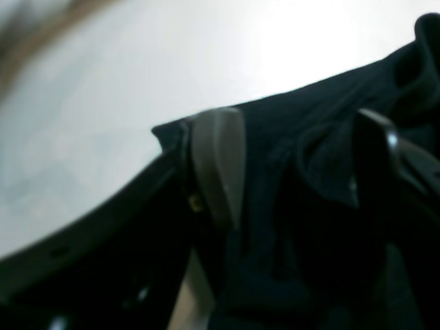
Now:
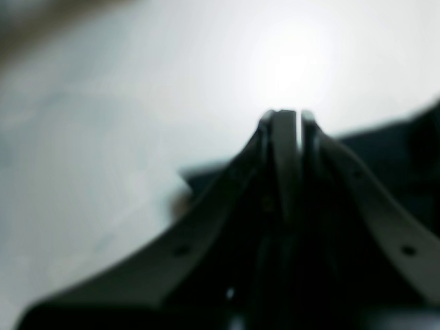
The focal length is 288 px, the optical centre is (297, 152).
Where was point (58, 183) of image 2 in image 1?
[47, 153]
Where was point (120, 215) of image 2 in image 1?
[102, 177]
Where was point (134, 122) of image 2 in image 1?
[110, 92]
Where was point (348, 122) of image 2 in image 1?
[326, 67]
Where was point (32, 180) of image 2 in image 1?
[25, 153]
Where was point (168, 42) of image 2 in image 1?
[137, 18]
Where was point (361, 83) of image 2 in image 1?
[337, 27]
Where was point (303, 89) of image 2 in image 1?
[273, 41]
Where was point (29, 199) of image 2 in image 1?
[24, 170]
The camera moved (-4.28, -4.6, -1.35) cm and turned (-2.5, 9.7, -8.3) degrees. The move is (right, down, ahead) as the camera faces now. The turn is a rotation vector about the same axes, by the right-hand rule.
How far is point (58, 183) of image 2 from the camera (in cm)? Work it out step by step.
In image 1: (47, 153)
Lens distortion: small
Without the rotation = (47, 153) rotated by (2.5, -9.7, 8.3) degrees = (-51, 92)
Parallax in x = -51 - 58 = -109 px
Pixels from centre = -51 - 297 = -348 px
Depth = (focal length * move right - pixels from centre * move ahead) / parallax = (288 * (-4.28) - (-348) * (-1.35)) / (-109) = (-1232.64 - 469.8) / (-109) = -1702.44 / (-109) = 15.6 cm
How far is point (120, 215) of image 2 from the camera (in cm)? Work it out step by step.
In image 1: (102, 177)
Lens distortion: small
Without the rotation = (102, 177) rotated by (2.5, -9.7, 8.3) degrees = (20, 131)
Parallax in x = 20 - 120 = -100 px
Pixels from centre = 20 - 297 = -277 px
Depth = (focal length * move right - pixels from centre * move ahead) / parallax = (288 * (-4.28) - (-277) * (-1.35)) / (-100) = (-1232.64 - 373.95) / (-100) = -1606.59 / (-100) = 16.1 cm
